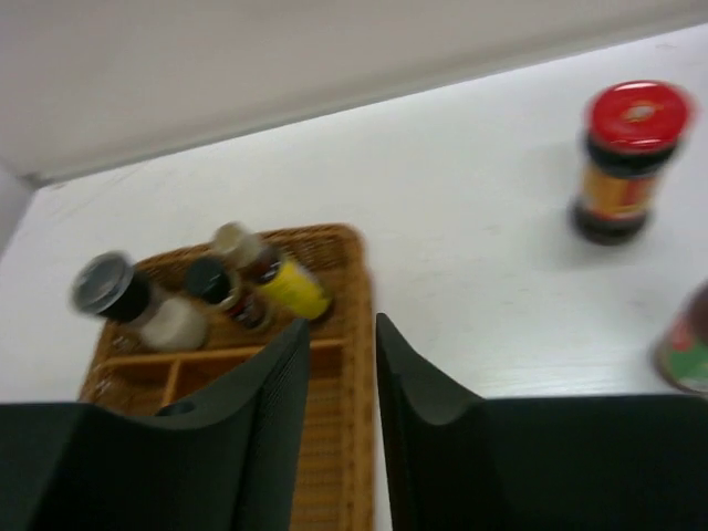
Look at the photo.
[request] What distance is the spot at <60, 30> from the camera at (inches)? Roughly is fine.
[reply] 22
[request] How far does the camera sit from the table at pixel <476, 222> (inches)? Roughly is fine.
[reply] 18
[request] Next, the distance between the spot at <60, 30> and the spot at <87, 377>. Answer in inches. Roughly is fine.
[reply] 18
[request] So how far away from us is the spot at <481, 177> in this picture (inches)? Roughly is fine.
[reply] 19
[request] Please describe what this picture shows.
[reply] The picture shows a dark two-fingered gripper above a white surface, with a woven basket holding several small bottles on the left and two further containers on the right.
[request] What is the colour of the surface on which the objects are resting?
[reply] The surface is white.
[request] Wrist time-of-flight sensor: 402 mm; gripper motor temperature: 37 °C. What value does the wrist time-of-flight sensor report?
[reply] The wrist time-of-flight sensor reports 402 mm.
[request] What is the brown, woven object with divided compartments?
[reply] It is a wicker basket or tray.
